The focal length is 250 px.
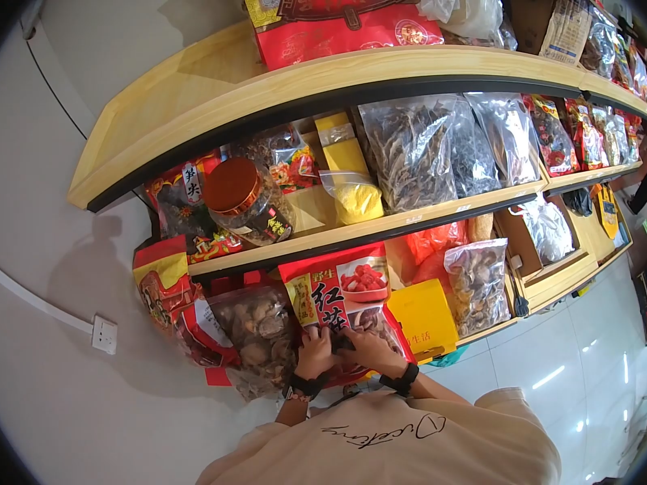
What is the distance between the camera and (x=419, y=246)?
0.824m

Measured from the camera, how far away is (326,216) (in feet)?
2.068

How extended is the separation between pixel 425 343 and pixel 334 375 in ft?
0.793

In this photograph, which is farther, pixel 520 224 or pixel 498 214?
pixel 498 214

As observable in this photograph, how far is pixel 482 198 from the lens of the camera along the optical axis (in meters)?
0.532

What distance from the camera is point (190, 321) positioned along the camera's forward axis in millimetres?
553

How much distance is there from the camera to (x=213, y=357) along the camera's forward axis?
0.534 m

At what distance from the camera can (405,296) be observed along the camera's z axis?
0.627 metres

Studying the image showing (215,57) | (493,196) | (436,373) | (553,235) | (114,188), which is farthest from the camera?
(436,373)

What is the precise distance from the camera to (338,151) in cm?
58.6

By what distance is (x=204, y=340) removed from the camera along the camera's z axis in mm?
559

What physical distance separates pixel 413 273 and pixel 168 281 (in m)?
0.815

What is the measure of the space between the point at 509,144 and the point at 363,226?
464 millimetres

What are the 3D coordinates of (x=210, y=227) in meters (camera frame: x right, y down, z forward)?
(-0.295, -0.037, 0.601)

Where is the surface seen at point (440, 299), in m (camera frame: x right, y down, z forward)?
(0.305, 0.151, 0.584)

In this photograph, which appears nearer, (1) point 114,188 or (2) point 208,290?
(1) point 114,188

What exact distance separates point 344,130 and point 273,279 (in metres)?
0.464

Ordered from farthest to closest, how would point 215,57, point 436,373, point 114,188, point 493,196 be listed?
point 436,373
point 493,196
point 215,57
point 114,188

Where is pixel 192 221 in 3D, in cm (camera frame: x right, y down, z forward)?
(-35.1, -5.4, 59.6)

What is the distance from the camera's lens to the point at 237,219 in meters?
0.496

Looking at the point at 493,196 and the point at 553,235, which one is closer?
the point at 493,196

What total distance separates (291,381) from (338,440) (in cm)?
19.3

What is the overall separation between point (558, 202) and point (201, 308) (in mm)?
1399
